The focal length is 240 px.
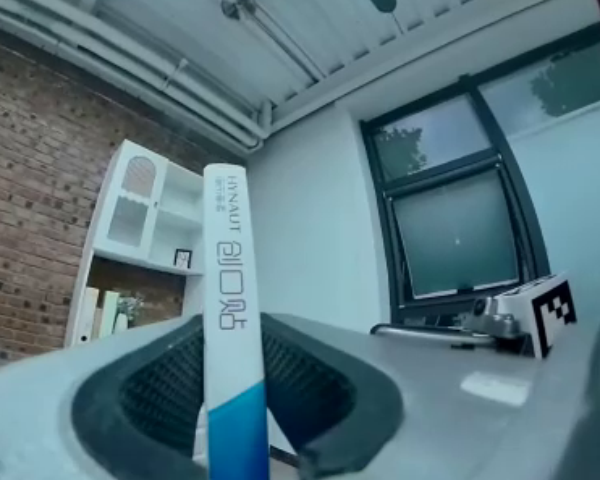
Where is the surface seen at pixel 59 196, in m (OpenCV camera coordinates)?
(-1.342, -0.206, 0.930)

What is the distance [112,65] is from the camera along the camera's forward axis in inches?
42.62

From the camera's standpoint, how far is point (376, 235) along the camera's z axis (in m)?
1.623

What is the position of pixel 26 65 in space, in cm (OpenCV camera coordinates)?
(-167.2, -110.2, 65.8)

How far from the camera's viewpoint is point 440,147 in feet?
5.676

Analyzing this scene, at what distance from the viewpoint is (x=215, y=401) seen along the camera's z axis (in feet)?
0.272

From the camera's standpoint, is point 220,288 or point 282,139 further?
point 282,139

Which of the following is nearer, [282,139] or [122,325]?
[122,325]

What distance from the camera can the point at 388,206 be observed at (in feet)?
6.014

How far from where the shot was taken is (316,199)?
6.080 ft

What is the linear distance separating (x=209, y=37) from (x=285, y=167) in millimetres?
1239

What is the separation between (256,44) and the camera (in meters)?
1.497

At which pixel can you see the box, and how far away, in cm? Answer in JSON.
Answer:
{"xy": [233, 338], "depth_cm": 9.5}

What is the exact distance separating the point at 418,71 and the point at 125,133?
87.24 inches

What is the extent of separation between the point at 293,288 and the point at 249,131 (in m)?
1.378

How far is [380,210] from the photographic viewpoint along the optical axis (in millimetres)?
1788

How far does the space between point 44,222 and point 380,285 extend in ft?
6.523

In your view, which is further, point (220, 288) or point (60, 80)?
point (60, 80)
